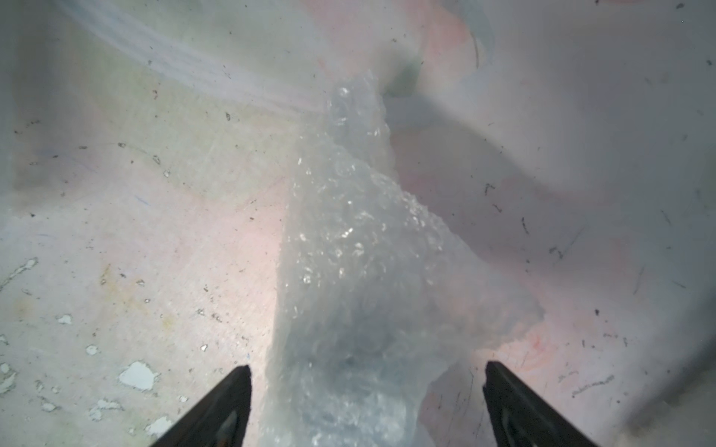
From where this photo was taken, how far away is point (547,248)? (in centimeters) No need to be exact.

Approximately 16 centimeters.

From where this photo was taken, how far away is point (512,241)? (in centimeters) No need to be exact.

Approximately 15 centimeters.

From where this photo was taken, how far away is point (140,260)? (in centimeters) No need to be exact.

Approximately 15 centimeters.

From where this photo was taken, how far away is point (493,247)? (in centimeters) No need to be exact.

Approximately 16 centimeters.

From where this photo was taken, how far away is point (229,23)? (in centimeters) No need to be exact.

Approximately 14 centimeters.

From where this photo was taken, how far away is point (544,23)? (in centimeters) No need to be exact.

Approximately 15 centimeters.

